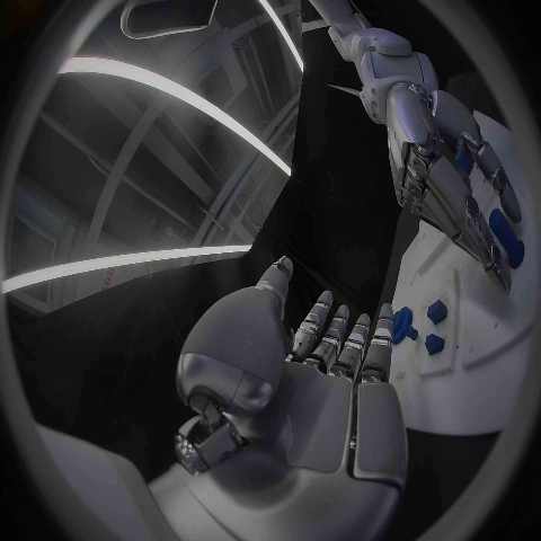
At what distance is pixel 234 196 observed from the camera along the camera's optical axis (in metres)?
2.397

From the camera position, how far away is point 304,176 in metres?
1.370

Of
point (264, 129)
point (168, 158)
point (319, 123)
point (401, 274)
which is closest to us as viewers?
point (401, 274)

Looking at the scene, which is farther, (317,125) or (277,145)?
(277,145)

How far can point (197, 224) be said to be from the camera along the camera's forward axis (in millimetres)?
2349

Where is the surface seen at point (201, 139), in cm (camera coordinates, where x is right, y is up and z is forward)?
(-99.3, 148.0, 168.4)

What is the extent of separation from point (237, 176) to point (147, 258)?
1.695 meters

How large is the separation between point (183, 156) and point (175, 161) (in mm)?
126

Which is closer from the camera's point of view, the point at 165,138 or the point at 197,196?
the point at 165,138

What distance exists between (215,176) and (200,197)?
36.9cm

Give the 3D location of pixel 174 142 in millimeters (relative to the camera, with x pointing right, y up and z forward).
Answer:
(-1299, 1368, 1490)

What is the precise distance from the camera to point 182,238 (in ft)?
7.506

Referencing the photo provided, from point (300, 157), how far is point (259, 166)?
1.259 meters

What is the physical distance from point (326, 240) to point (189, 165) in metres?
2.005

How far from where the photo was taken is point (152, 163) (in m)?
1.454

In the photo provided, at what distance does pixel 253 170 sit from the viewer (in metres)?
2.368

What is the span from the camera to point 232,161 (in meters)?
2.153

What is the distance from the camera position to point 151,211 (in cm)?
176.9

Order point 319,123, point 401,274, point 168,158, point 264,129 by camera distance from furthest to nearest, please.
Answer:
point 264,129
point 168,158
point 319,123
point 401,274

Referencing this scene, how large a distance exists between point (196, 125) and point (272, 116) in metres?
1.381

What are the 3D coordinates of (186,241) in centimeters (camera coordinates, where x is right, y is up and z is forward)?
(-148.1, 41.1, 236.6)

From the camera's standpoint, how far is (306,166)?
4.392 feet
